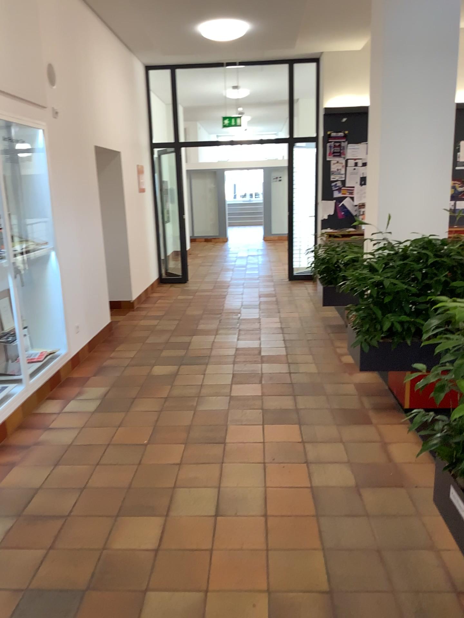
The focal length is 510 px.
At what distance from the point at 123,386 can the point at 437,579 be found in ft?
9.29

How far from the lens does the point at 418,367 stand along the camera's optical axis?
2.56 m

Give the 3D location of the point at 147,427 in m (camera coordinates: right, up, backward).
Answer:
(-0.58, -0.87, -3.56)

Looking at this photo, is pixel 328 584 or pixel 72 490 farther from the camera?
pixel 72 490

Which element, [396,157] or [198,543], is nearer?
[198,543]

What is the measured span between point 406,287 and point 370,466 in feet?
3.95

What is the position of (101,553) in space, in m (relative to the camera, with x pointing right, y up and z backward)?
(-0.59, -1.15, -2.35)

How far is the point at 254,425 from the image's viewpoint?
11.7 ft

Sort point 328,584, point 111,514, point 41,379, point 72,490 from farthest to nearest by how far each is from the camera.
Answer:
1. point 41,379
2. point 72,490
3. point 111,514
4. point 328,584

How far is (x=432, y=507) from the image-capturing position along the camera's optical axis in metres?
2.57

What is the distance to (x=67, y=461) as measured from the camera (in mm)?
3139

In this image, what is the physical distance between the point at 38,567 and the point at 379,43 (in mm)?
4211

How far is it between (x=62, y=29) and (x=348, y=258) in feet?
10.8

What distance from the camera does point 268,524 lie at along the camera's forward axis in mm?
2510

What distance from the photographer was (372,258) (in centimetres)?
365

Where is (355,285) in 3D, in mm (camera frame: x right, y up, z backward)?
(892, 125, -3689)

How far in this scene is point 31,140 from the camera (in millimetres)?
4281

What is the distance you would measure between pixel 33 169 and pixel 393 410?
346 centimetres

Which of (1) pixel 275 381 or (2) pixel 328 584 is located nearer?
(2) pixel 328 584

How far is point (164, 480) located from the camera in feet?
9.54

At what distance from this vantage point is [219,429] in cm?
349

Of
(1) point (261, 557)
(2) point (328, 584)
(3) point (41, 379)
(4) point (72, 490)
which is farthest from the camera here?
(3) point (41, 379)

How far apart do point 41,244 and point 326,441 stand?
2.86 metres
